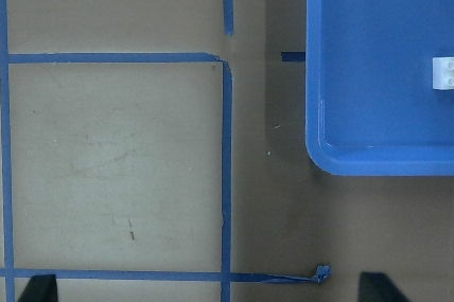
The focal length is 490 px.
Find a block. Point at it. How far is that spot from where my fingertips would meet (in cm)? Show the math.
Where the fingertips would meet: at (210, 279), depth ≈ 16.0 cm
Block: at (453, 71), depth ≈ 48.8 cm
Ahead = object depth − fingertip depth = 48.8 − 16.0 = 32.8 cm
Right of the fingertips ≈ 26.7 cm
Down from the fingertips ≈ -8.9 cm
Total distance = √(ahead² + right² + down²) = √(32.8² + 26.7² + (-8.9)²) = 43.2 cm
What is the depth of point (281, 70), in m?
0.520
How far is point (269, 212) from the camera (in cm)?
53.3
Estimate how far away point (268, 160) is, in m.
0.528
